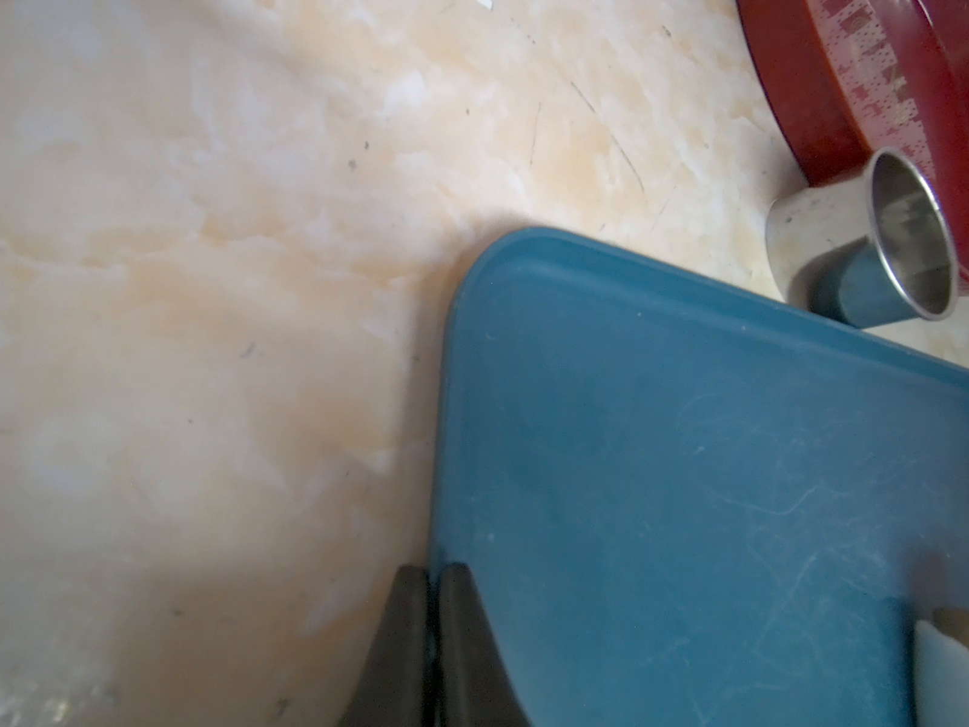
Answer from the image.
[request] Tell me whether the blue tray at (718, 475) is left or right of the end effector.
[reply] Right
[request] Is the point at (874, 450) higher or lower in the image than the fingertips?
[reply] Higher
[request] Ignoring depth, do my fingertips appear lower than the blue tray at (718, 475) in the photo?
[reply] Yes
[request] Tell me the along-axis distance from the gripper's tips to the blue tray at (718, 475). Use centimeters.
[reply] Roughly 4.4 cm
